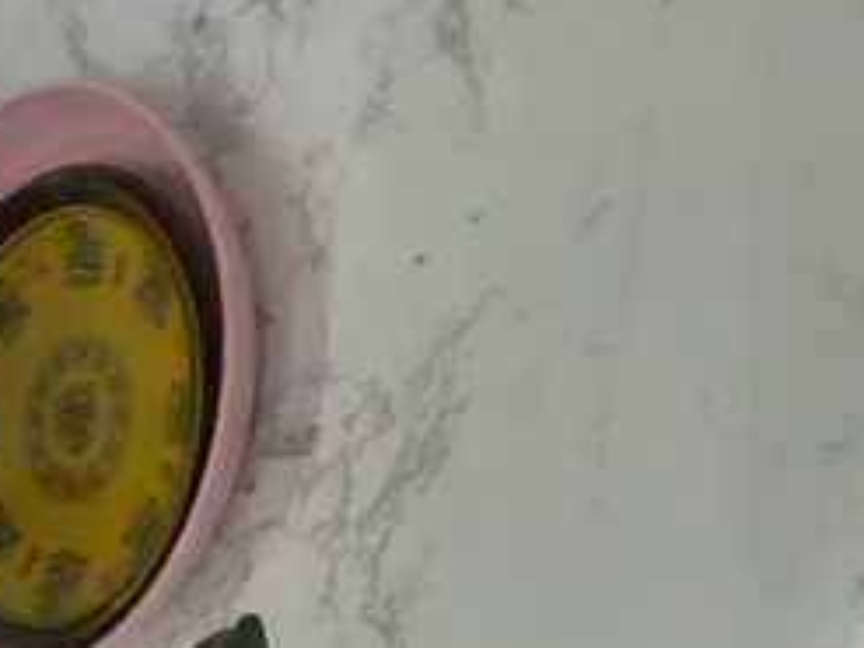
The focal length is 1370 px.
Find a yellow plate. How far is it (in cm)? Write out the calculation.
Location: (54, 390)
Edge pixels: (4, 632), (111, 175)
Span in the image = √((111 - 4)² + (632 - 175)²) = 469 px
Real span ≈ 15.4 cm
Distance = focal length · real span / span in the image = 1370 · 15.4 / 469 = 45.0 cm
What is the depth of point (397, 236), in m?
0.407
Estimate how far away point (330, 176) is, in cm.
42.3
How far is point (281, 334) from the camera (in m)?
0.428
